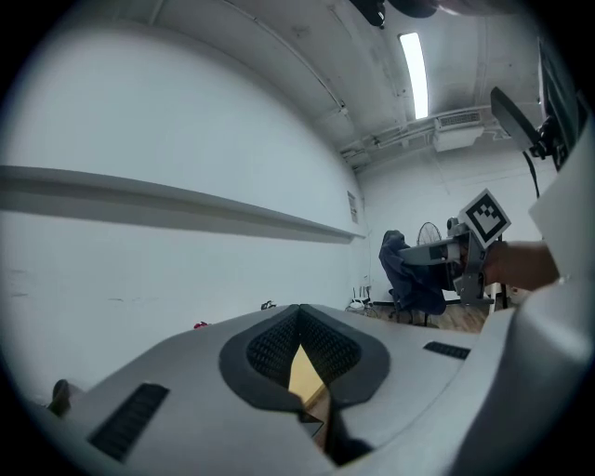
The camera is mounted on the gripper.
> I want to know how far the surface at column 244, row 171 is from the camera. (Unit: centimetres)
74.7 cm
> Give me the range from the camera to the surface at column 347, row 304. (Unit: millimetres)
1907 mm
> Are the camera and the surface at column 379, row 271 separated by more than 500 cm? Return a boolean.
False
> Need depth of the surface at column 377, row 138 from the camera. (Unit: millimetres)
1794 mm
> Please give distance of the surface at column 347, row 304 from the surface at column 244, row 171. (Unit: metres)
2.087 m
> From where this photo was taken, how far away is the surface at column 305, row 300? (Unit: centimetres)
121.7 cm
